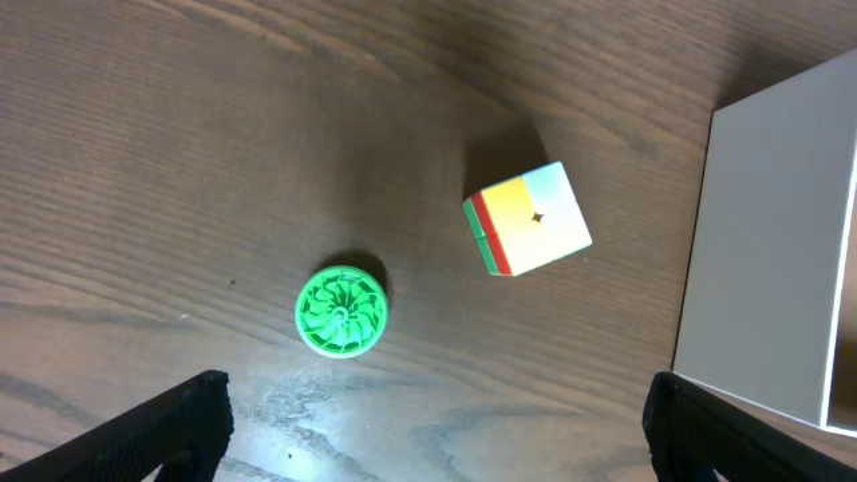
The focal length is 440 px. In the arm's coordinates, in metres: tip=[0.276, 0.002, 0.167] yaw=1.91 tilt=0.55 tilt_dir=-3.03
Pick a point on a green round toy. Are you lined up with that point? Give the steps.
Green round toy: pixel (340, 307)
Spot straight below the gripper: (389, 317)
Offset right in the picture ≈ -0.028 m
Offset up in the picture ≈ 0.008 m
Picture right, in the arm's axes = (cos(yaw), sin(yaw)) = (cos(1.91), sin(1.91)) = (-0.333, 0.943)
Picture up, in the arm's axes = (-sin(yaw), cos(yaw)) = (-0.943, -0.333)
Move = offset right × picture right + offset up × picture up = -0.028 × (-0.333, 0.943) + 0.008 × (-0.943, -0.333) = (0.002, -0.029) m
Goal = tip + move = (0.276, 0.002) + (0.002, -0.029) = (0.278, -0.027) m
Distance to move = √(0.002² + (-0.029)²) = 0.029 m
Lined up (within 0.02 m)? 0.029 ≥ 0.02, so no
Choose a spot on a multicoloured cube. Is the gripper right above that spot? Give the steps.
Multicoloured cube: pixel (525, 218)
Spot straight below the gripper: (389, 317)
Offset right in the picture ≈ 0.069 m
Offset up in the picture ≈ 0.057 m
Picture right, in the arm's axes = (cos(yaw), sin(yaw)) = (cos(1.91), sin(1.91)) = (-0.333, 0.943)
Picture up, in the arm's axes = (-sin(yaw), cos(yaw)) = (-0.943, -0.333)
Move = offset right × picture right + offset up × picture up = 0.069 × (-0.333, 0.943) + 0.057 × (-0.943, -0.333) = (-0.077, 0.046) m
Goal = tip + move = (0.276, 0.002) + (-0.077, 0.046) = (0.199, 0.048) m
Distance to move = √((-0.077)² + 0.046²) = 0.090 m
Lined up (within 0.02 m)? 0.090 ≥ 0.02, so no
